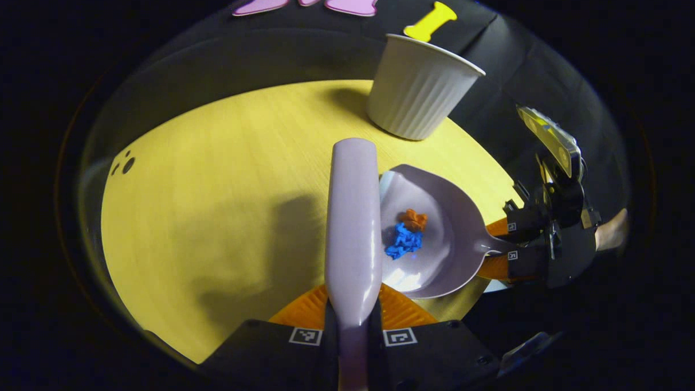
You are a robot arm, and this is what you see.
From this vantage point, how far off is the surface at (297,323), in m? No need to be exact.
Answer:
around 0.07 metres
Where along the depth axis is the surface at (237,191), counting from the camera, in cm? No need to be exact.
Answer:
around 21 centimetres
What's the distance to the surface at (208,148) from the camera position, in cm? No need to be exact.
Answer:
around 24 centimetres
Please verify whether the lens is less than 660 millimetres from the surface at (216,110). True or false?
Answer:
true
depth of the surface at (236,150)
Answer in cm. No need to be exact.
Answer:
around 25 centimetres
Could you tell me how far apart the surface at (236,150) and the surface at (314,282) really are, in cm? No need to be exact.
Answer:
around 25 centimetres
